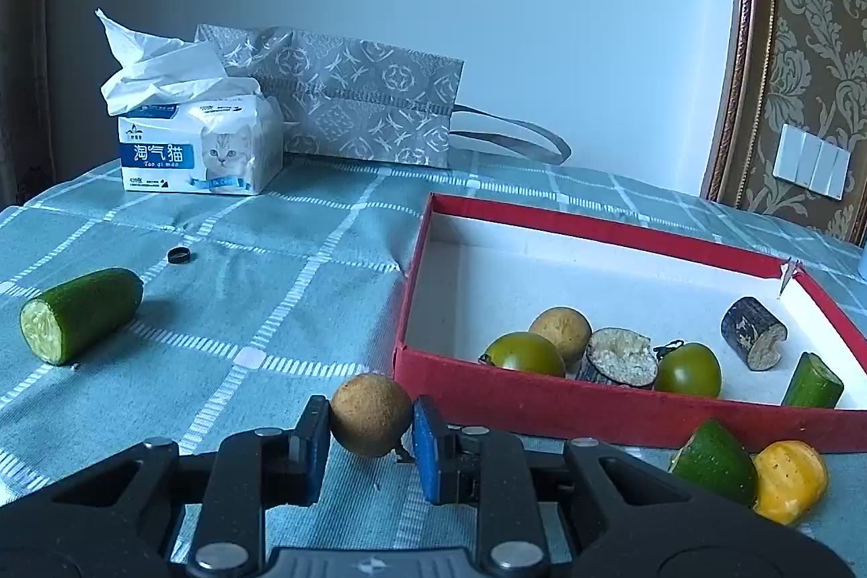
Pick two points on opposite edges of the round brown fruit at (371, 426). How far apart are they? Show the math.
Physical size: about 2.4 cm
Edges: (371, 373), (371, 457)
Size in the image = 457 - 373 = 84 px
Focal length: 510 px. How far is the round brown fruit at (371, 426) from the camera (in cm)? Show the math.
Depth = focal length * physical size / size in the image = 510 * 2.4 / 84 = 14.6 cm
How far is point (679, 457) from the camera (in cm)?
15.9
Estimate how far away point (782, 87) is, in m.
0.538
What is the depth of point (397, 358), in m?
0.186
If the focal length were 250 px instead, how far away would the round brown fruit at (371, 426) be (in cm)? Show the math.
Depth = focal length * physical size / size in the image = 250 * 2.4 / 84 = 7.1 cm
